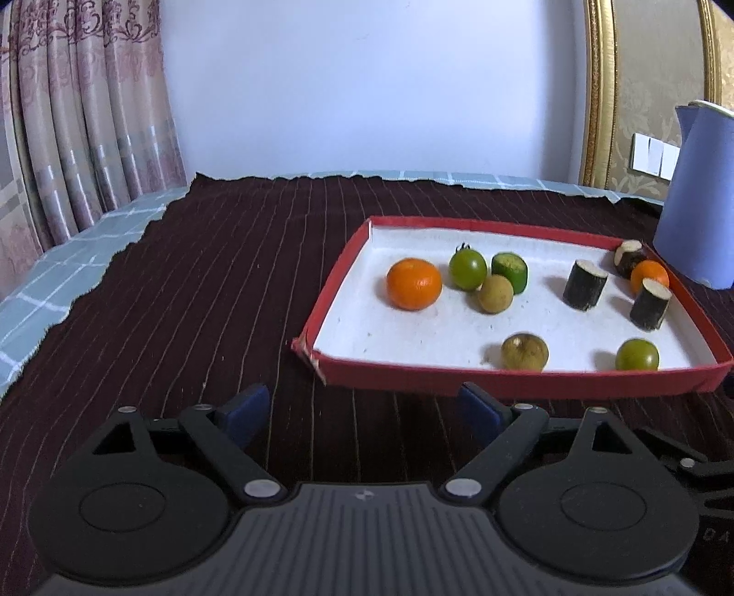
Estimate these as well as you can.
Prompt: Let me know the depth of the point at 240,531.
(a) 21.1 centimeters
(b) 4.6 centimeters
(c) 45.1 centimeters
(d) 9.9 centimeters
Response: b

Prompt: Is the point at 620,340 farther from the camera than the bench @ 184,284, or is it the other way around?
(a) the bench @ 184,284
(b) the point at 620,340
Response: a

Prompt: How far away does the red tray @ 317,321 sit from the point where this was shot?
(a) 2.6 centimeters
(b) 5.3 centimeters
(c) 10.7 centimeters
(d) 21.5 centimeters
Response: d

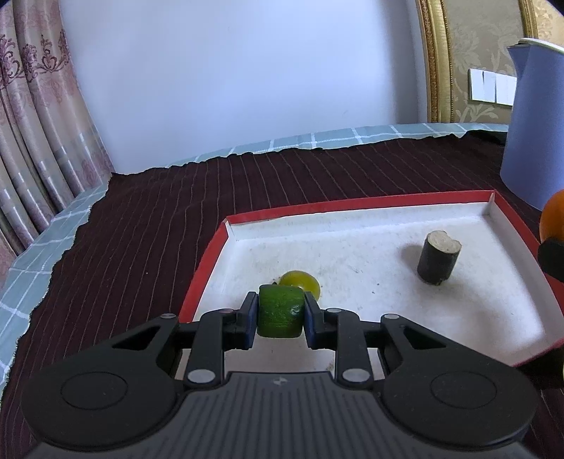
Prompt: Let me know the depth of the dark green cylindrical fruit chunk @ 280,311.
(a) 5.5 centimeters
(b) 13.1 centimeters
(c) 8.5 centimeters
Response: b

Prompt: Is the red-rimmed white cardboard tray @ 370,208 farther from the camera than the point at 171,51, or is it the other way around?
(a) the point at 171,51
(b) the red-rimmed white cardboard tray @ 370,208
Response: a

Prompt: How far away does the point at 331,335 sit from the point where this was shot?
(a) 9.6 centimeters
(b) 14.4 centimeters
Response: a

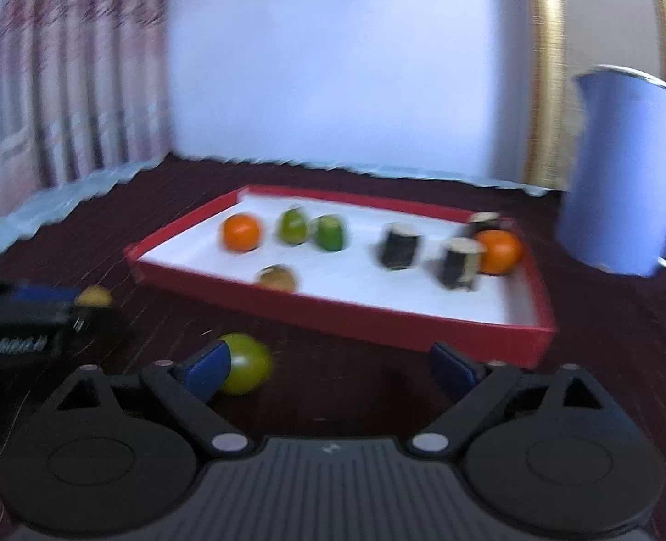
Prompt: Let me know the depth of the point at 232,37.
(a) 168.6 centimeters
(b) 88.8 centimeters
Response: b

Prompt: Is the green fruit @ 245,368 farther from the camera than the point at 150,317, or is it the other way around?
(a) the green fruit @ 245,368
(b) the point at 150,317
Response: b

Prompt: How far away does the point at 431,55 sit from the point where this was shot?
(a) 116.5 centimeters
(b) 71.4 centimeters
(c) 43.8 centimeters
Response: b

